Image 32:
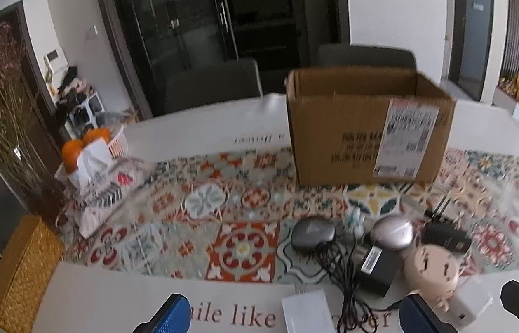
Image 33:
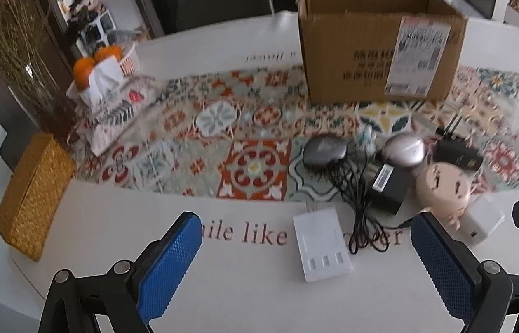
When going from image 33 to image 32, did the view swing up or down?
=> Up
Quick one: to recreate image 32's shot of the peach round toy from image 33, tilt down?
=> No
